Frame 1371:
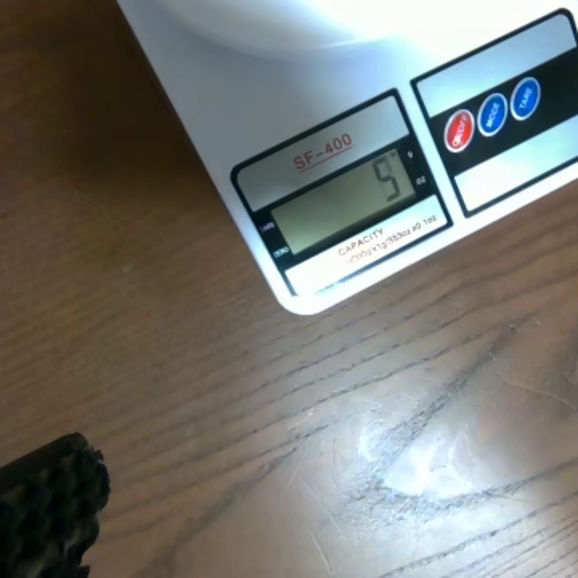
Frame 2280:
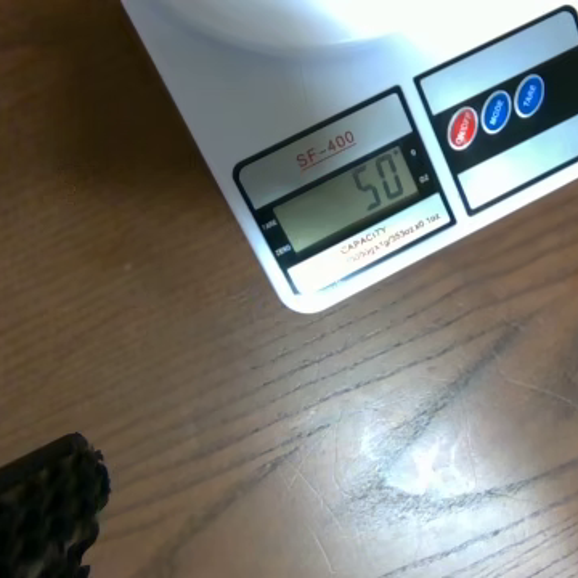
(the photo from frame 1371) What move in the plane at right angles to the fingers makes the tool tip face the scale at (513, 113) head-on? 0.060 m to the right and 0.045 m up
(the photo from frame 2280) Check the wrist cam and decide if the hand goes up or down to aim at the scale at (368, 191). Up
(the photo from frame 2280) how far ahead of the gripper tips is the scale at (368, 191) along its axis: Approximately 0.117 m
